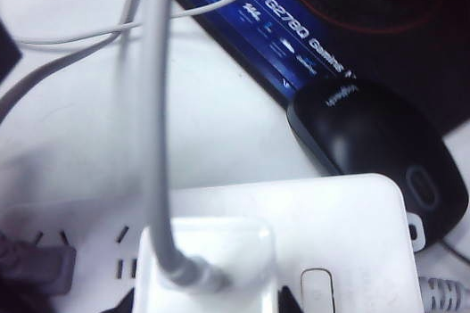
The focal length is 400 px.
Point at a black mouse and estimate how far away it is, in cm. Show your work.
Location: (358, 127)
Opposite edges: (304, 87), (464, 211)
Apparent size = sqrt((464 - 304)^2 + (211 - 87)^2) = 202 px
Real size: about 11.3 cm
Depth = focal length * real size / apparent size = 400 * 11.3 / 202 = 22.4 cm
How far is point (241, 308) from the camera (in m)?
0.09
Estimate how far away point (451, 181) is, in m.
0.23
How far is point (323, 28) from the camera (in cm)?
29.5
